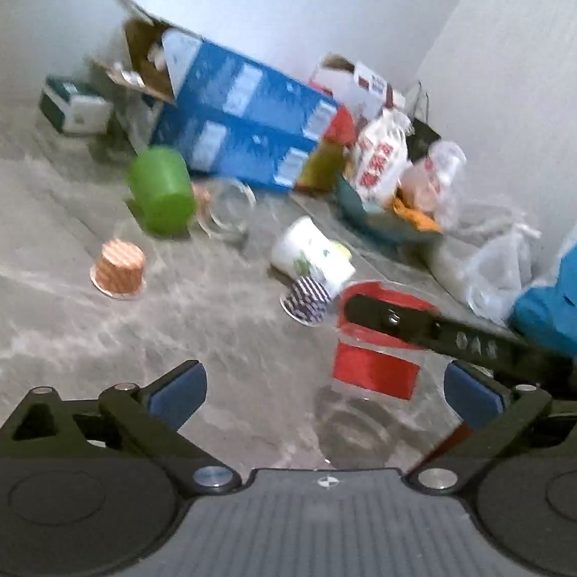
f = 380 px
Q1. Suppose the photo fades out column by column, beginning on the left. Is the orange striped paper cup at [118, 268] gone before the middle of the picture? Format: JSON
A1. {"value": "yes"}

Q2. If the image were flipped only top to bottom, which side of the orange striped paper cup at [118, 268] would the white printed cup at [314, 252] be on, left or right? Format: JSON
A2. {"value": "right"}

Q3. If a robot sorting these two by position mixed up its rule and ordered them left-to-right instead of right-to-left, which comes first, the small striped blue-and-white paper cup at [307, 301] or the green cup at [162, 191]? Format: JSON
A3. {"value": "the green cup"}

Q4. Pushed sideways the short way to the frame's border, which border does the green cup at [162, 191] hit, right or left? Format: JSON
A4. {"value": "left"}

